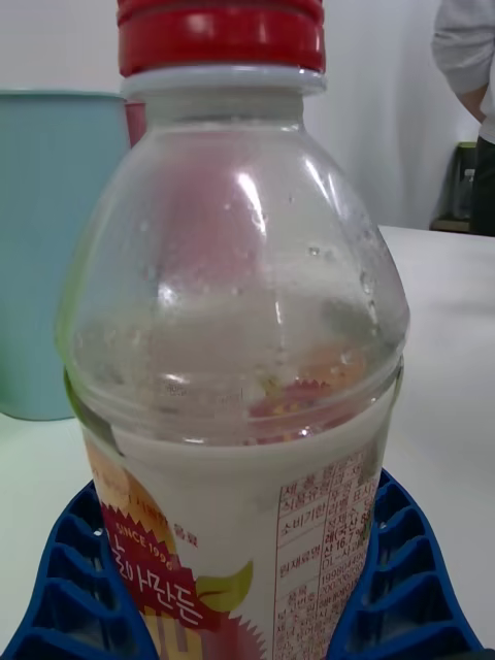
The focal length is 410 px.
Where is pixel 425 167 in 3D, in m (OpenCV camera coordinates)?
(0.542, -0.498, 1.212)

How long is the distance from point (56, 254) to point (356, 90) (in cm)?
81.7

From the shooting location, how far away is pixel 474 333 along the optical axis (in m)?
0.404

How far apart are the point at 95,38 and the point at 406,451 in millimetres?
527

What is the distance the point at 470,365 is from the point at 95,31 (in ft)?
1.728

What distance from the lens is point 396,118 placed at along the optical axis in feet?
3.280

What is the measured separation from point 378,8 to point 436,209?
2.378 feet

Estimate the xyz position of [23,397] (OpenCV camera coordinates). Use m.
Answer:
(-0.169, 0.049, 0.306)

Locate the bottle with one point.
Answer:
(236,309)

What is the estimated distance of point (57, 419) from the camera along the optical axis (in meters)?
0.314

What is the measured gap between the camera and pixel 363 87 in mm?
856

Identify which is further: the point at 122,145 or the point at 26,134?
the point at 122,145

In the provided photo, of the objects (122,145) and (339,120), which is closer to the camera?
(122,145)

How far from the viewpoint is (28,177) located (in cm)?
24.1

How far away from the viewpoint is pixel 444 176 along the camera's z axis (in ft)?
4.424

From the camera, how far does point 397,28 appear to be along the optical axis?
2.905ft

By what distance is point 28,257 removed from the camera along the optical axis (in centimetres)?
25.9
